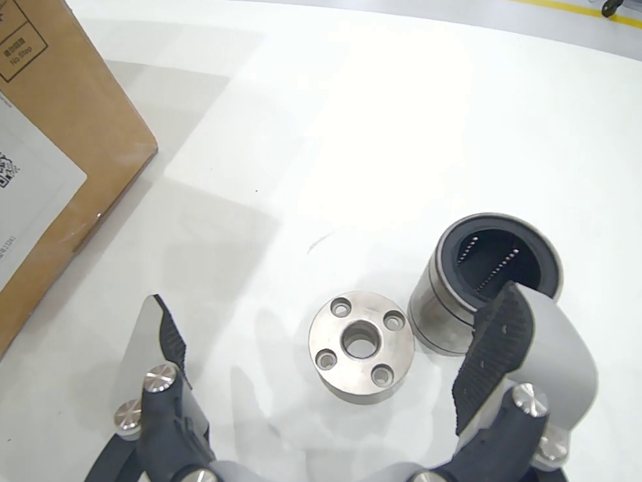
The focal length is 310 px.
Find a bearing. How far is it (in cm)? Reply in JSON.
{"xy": [444, 308], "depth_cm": 13.5}
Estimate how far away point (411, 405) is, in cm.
17.1
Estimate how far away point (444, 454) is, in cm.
16.0
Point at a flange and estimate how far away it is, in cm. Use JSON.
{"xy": [372, 358], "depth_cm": 16.0}
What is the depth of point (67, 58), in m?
0.18
